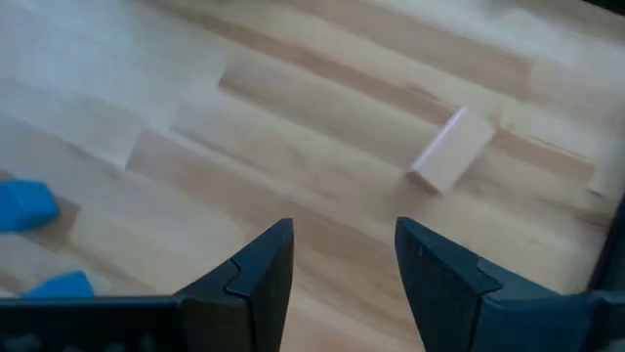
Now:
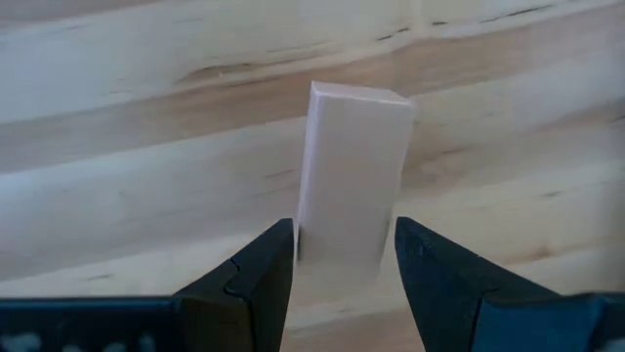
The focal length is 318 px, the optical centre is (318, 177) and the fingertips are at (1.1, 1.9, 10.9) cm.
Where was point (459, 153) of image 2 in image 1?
[497, 186]
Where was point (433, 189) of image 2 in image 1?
[476, 196]
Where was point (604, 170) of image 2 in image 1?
[565, 245]
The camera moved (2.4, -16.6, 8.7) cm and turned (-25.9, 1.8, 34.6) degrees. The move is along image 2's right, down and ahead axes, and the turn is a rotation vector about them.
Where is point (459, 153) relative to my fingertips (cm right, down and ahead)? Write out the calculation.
In image 1: (497, 186)
Lens distortion: small
Corrected for the turn = (497, 186) rotated by (25.9, -1.8, -34.6) degrees = (437, -80)
Shift in y = -80 - 153 = -233 px
Pixels from centre = -80 - 177 = -257 px
Depth = (focal length × move down - pixels from centre × move ahead) / shift = (318 × (-16.6) - (-257) × 8.7) / (-233) = (-5278.8 - (-2235.9)) / (-233) = -3042.9 / (-233) = 13.1 cm
Right of the camera = (x - centre x) × depth / focal length = (459 - 318) × 13.1 / 318 = 5.8 cm
Down from the camera = (y - centre y) × depth / focal length = (153 - 177) × 13.1 / 318 = -1.0 cm
From the fingertips = (right, down, depth) - fingertips = (5.8, -1.0, 13.1) - (1.1, 1.9, 10.9) = (4.7, -2.9, 2.2) cm
Between the fingers? no
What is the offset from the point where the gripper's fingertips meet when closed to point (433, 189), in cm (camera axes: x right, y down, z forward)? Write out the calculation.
In image 1: (476, 196)
Lens distortion: small
Corrected for the turn = (476, 196) rotated by (25.9, -1.8, -34.6) degrees = (421, -53)
Shift in y = -53 - 189 = -242 px
Pixels from centre = -53 - 177 = -230 px
Depth = (focal length × move down - pixels from centre × move ahead) / shift = (318 × (-16.6) - (-230) × 8.7) / (-242) = (-5278.8 - (-2001)) / (-242) = -3277.8 / (-242) = 13.5 cm
Right of the camera = (x - centre x) × depth / focal length = (433 - 318) × 13.5 / 318 = 4.9 cm
Down from the camera = (y - centre y) × depth / focal length = (189 - 177) × 13.5 / 318 = 0.5 cm
From the fingertips = (right, down, depth) - fingertips = (4.9, 0.5, 13.5) - (1.1, 1.9, 10.9) = (3.8, -1.4, 2.6) cm
Between the fingers? no
